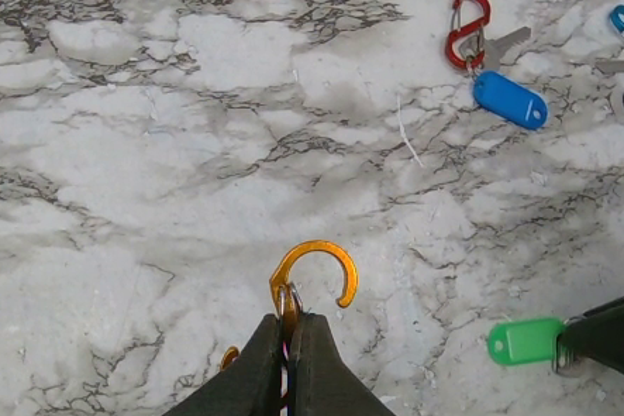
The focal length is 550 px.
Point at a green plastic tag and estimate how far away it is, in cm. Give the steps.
Position in the image: (516, 343)
Opposite edges: (524, 320), (529, 363)
Span in the image = √((529 - 524)² + (363 - 320)²) = 43 px
Real span ≈ 2.3 cm
Depth = focal length × real span / span in the image = 550 × 2.3 / 43 = 29.4 cm
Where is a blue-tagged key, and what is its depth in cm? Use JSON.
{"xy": [513, 102], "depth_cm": 31.2}
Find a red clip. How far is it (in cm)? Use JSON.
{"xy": [469, 31], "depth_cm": 31.3}
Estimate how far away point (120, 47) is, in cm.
26.1
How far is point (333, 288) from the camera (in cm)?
26.7
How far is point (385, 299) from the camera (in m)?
0.273
